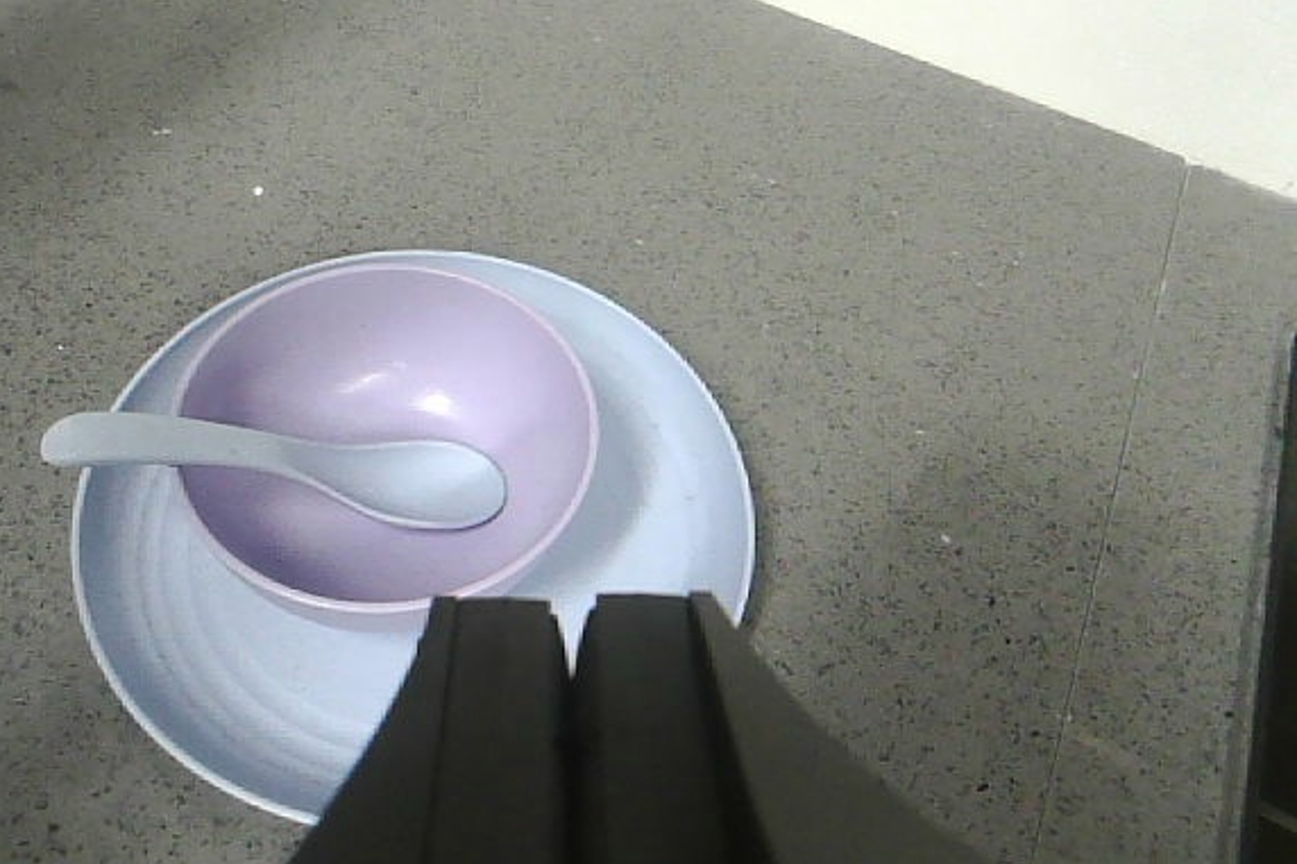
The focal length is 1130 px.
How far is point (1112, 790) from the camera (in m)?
0.37
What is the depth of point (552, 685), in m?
0.10
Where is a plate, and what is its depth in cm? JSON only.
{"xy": [266, 699], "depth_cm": 35.0}
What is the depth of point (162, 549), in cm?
37.5
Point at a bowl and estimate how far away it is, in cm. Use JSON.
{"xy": [373, 352], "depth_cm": 40.9}
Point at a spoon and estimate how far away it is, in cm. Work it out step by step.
Location: (413, 484)
Edges: (41, 448), (504, 491)
Span in the image = sqrt((504 - 41)^2 + (491 - 448)^2) = 465 px
Real span ≈ 15.1 cm
Depth = focal length * real span / span in the image = 1130 * 15.1 / 465 = 36.7 cm
